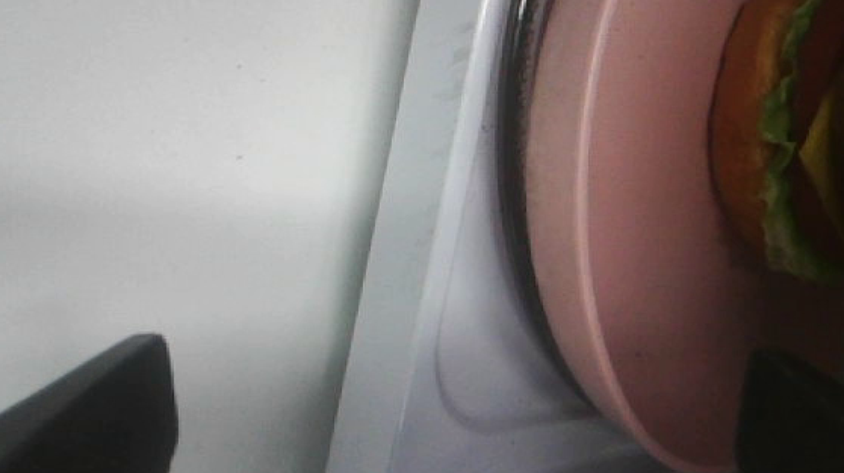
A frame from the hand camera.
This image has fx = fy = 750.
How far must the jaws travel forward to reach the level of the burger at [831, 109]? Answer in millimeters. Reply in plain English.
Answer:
The axial distance from the jaws to the burger at [831, 109] is 123 millimeters.
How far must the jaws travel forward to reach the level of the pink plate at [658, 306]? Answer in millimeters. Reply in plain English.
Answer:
The axial distance from the jaws to the pink plate at [658, 306] is 133 millimeters.
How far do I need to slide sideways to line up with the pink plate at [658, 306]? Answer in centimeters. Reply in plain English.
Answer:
To line the gripper up with the pink plate at [658, 306], it needs to move 7 centimeters right.
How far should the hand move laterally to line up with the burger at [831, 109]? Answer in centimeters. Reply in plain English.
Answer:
Seen from the wrist camera, the burger at [831, 109] is offset from the fingertips by 11 centimeters right.
